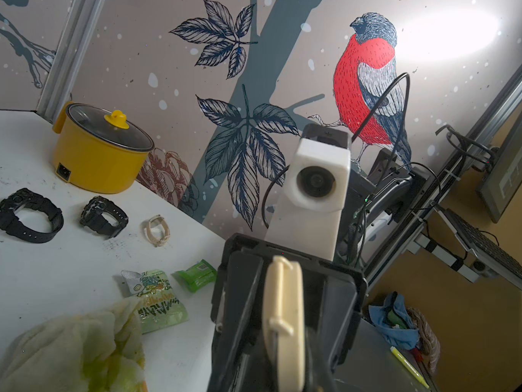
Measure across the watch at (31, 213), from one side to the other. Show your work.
Real size ≈ 7.4 cm
Edge pixels: (13, 235), (45, 198)
Size in the image = √((45 − 13)² + (235 − 198)²) = 49 px
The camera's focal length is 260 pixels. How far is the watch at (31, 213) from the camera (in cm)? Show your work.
Depth = focal length × real size ÷ size in the image = 260 × 7.4 ÷ 49 = 39.3 cm
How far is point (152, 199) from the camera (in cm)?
66.9
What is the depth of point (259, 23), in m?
0.623
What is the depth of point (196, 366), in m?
0.383
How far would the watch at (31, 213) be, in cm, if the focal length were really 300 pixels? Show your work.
Depth = focal length × real size ÷ size in the image = 300 × 7.4 ÷ 49 = 45.3 cm
